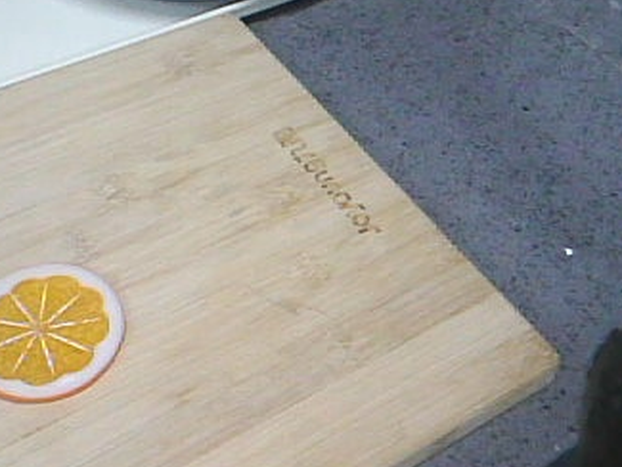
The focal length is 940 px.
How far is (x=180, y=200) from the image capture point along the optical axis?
386mm

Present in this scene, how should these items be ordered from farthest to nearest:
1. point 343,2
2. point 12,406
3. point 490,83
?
point 343,2
point 490,83
point 12,406

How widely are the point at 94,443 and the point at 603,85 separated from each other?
0.996 feet

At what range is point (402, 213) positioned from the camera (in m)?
0.387

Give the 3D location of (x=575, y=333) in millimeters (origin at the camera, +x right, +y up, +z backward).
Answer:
(103, -39, -372)

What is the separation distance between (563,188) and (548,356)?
102 millimetres

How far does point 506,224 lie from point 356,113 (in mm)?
91

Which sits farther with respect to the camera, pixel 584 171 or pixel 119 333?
pixel 584 171

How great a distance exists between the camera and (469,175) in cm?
42.5

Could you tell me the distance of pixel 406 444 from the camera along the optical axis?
12.74 inches

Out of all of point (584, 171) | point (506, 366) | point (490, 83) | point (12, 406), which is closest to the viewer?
point (12, 406)

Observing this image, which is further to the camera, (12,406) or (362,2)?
(362,2)

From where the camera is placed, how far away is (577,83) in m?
0.470

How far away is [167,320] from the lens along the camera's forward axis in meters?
0.347

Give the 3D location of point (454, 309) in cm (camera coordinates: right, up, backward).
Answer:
(5.4, -2.9, -35.8)

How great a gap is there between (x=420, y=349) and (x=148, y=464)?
0.107 m

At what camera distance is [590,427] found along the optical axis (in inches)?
4.03

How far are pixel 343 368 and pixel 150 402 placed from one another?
0.070m

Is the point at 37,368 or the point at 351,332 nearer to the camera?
the point at 37,368

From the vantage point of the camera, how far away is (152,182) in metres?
0.390

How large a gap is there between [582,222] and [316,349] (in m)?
0.141

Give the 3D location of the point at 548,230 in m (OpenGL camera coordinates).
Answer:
(0.102, 0.001, -0.406)

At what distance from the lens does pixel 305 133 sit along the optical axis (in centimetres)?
41.4
